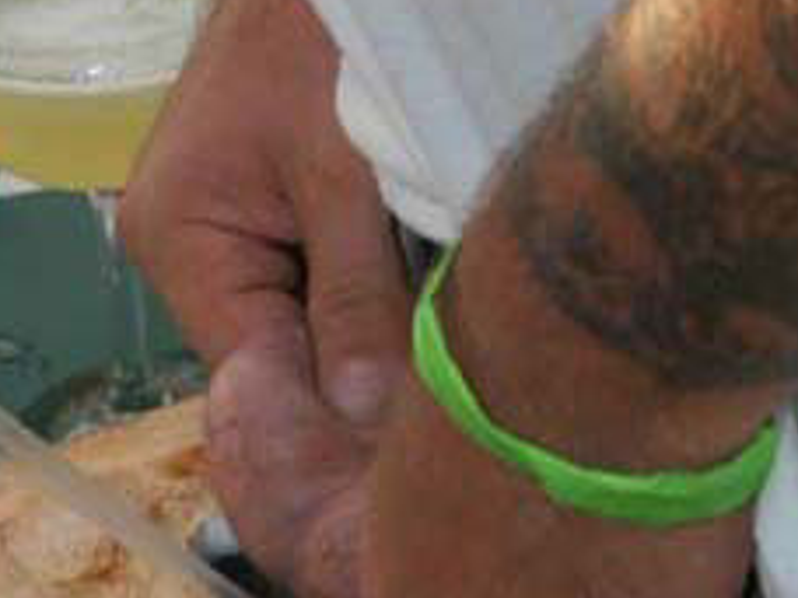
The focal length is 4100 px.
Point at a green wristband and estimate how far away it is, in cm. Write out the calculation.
Location: (572, 477)
Edges: (418, 365), (736, 508)
Size in pixels = sqrt((736 - 418)^2 + (508 - 365)^2) = 349 px
Physical size: about 7.3 cm
Distance = focal length * physical size / size in pixels = 4100 * 7.3 / 349 = 85.8 cm
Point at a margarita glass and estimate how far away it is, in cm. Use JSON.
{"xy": [71, 78], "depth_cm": 120.7}
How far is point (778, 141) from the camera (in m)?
0.79
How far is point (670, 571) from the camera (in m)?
0.87
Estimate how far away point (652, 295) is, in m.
0.82
